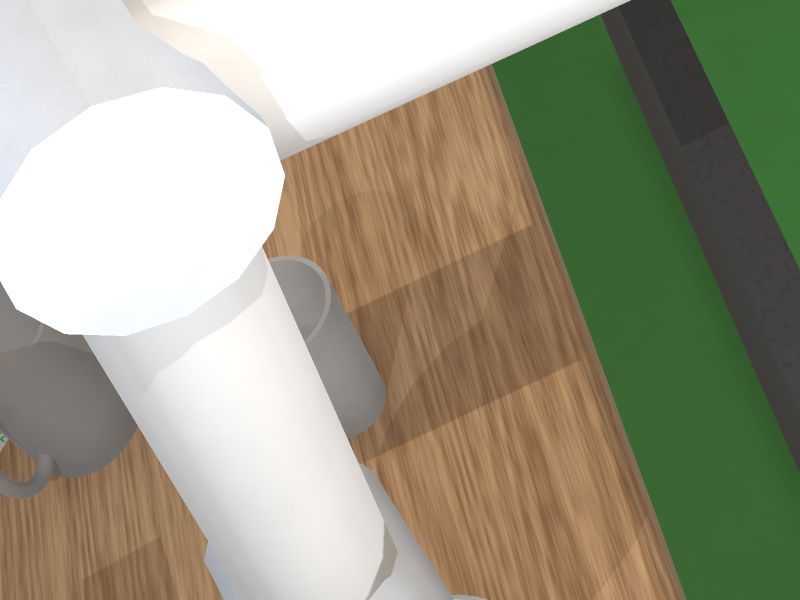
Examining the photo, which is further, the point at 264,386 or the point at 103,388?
the point at 103,388

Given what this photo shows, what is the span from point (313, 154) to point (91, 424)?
0.233 metres

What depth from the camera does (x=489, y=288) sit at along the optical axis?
973 mm

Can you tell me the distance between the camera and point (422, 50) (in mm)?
465

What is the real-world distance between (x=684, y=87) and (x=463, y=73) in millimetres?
186

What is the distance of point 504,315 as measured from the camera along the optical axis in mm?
959

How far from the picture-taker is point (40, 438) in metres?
0.976

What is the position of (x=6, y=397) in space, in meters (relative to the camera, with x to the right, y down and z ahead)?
(-0.222, 0.055, 0.939)

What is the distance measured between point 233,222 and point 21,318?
1.824 feet

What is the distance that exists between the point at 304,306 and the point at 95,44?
1.617ft

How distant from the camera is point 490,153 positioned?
40.50 inches

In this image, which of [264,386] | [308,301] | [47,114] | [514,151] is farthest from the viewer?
[514,151]

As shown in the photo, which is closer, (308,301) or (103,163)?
(103,163)

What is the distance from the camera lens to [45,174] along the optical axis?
1.431ft

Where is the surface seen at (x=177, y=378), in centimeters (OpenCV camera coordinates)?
(-7.1, 2.5, 53.4)

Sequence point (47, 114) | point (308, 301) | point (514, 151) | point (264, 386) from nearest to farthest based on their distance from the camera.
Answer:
point (47, 114)
point (264, 386)
point (308, 301)
point (514, 151)

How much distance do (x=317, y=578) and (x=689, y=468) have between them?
4.207 feet

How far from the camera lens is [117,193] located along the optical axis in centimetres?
45.1

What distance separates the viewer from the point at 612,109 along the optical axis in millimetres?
2186

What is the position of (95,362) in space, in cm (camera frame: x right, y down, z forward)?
(-18.0, 3.7, 98.3)

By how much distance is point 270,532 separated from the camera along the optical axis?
0.607 metres

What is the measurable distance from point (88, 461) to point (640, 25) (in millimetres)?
483
